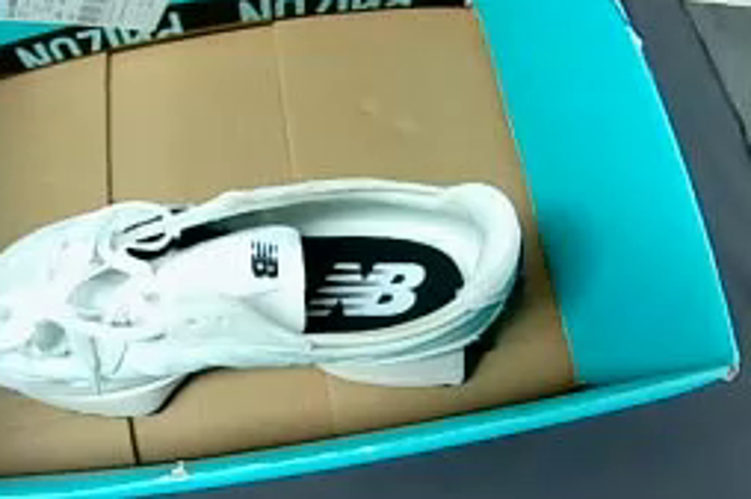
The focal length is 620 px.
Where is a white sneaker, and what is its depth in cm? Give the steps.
Location: (246, 290)
Opposite edges: (228, 193), (246, 369)
Apparent size = √((246 − 228)² + (369 − 193)²) = 177 px
Physical size ≈ 7.7 cm
Distance = focal length × physical size ÷ apparent size = 620 × 7.7 ÷ 177 = 27.0 cm
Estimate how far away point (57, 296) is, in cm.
25.6
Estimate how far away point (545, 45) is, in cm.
30.1
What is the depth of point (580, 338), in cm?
32.9
